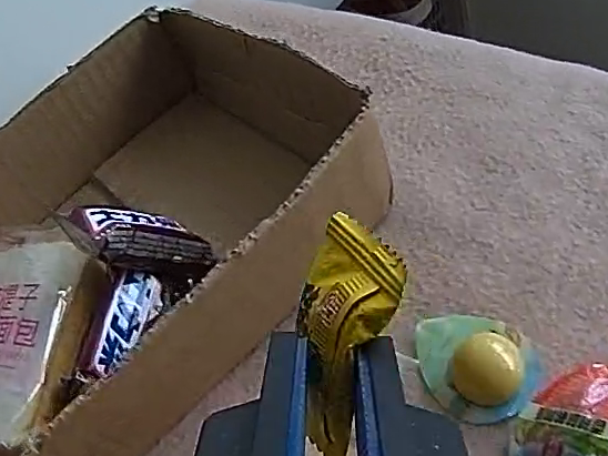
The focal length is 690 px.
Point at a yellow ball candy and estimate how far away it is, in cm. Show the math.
Location: (486, 368)
Endpoints: (475, 404), (499, 333)
Apparent span = sqrt((499 - 475)^2 + (404 - 333)^2) = 75 px
Physical span ≈ 2.7 cm
Distance from the camera = focal length * physical span / apparent span = 690 * 2.7 / 75 = 24.8 cm
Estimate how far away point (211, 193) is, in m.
0.34
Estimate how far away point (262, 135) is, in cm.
35.7
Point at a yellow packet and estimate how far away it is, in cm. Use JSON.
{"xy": [351, 299], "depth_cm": 12.1}
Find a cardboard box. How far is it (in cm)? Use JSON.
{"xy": [203, 123], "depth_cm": 37.6}
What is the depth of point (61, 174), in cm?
35.9
